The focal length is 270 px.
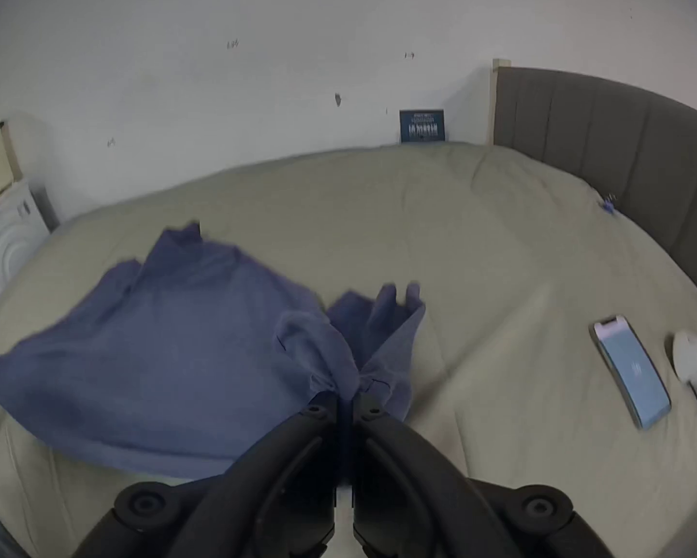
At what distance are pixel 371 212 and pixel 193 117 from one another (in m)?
0.85

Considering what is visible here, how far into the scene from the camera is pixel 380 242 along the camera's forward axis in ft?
1.31

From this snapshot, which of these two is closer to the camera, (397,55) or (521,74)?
(521,74)

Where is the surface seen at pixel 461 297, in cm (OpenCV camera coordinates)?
(13.2, 2.2, 30.2)

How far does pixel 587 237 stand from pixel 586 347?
0.772 feet

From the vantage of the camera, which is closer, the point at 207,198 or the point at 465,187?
the point at 465,187

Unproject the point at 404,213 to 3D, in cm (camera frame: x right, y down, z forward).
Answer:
(9.7, -11.3, 46.0)

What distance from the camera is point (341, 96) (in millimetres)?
837

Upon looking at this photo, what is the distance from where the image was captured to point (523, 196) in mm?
471

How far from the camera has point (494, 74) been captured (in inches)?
28.86

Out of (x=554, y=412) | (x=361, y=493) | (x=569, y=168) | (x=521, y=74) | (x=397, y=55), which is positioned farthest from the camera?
(x=397, y=55)

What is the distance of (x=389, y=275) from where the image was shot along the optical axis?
34.5 cm

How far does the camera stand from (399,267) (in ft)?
1.16

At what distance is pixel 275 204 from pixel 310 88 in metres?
0.57

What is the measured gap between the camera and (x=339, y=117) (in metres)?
0.89

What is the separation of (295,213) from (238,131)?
24.95 inches

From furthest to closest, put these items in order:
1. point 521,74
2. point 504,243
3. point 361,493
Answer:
1. point 521,74
2. point 504,243
3. point 361,493

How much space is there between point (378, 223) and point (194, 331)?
1.044 ft

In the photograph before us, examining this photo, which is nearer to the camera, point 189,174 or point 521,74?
point 521,74

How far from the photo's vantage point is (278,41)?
68.4 cm

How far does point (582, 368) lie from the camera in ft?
0.68

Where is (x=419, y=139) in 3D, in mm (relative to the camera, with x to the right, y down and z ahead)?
(274, -535, 947)

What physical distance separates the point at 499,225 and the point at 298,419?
1.429ft
